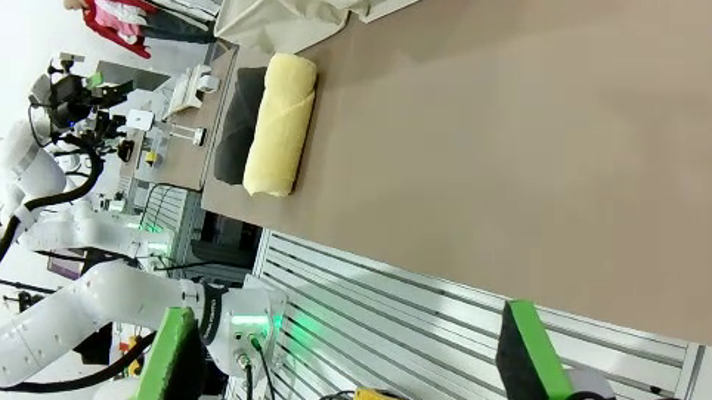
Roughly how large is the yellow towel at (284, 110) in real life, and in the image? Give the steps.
Actual size ≈ 21.0 cm
Endpoints: (266, 192), (296, 57)
Apparent size = √((296 - 266)² + (192 - 57)²) = 138 px
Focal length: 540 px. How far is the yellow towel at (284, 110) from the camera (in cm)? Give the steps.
Distance = focal length · actual size / apparent size = 540 · 21.0 / 138 = 82.2 cm
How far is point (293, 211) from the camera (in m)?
0.792
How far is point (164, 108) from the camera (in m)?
2.533
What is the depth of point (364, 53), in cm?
72.1
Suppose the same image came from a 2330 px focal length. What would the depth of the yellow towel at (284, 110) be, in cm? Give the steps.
Distance = focal length · actual size / apparent size = 2330 · 21.0 / 138 = 354.6 cm
